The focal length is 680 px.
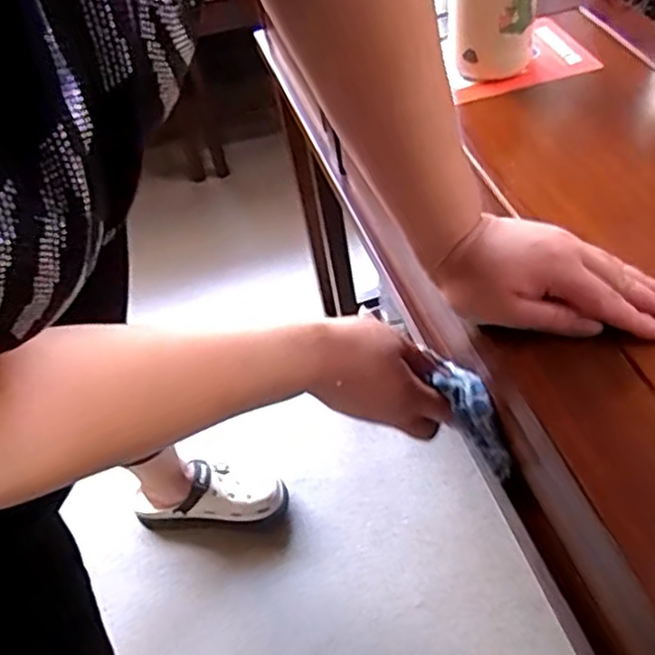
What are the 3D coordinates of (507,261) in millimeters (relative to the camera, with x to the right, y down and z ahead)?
(115, -40, 426)

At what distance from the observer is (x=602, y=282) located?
420mm

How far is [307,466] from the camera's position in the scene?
1203 mm

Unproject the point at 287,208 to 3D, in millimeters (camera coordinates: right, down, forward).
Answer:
(-91, -294, 1803)

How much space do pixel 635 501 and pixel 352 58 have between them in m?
0.283

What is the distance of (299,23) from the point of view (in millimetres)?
374

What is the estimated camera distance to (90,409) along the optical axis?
1.256 ft

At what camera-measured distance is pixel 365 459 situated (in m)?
1.214

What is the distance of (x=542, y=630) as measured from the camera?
37.49 inches

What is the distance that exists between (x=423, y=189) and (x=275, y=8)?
0.126 meters

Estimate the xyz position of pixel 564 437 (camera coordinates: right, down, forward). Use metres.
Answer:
(0.140, 0.065, 0.384)

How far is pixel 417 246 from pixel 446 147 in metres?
0.065

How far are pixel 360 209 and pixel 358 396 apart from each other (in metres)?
0.314

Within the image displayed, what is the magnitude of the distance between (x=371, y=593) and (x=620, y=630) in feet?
2.227

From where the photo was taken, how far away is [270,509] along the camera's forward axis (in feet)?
3.686

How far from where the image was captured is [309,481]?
1.181 metres

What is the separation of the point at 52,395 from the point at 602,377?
0.316 m

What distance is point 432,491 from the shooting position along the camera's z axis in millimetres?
1140
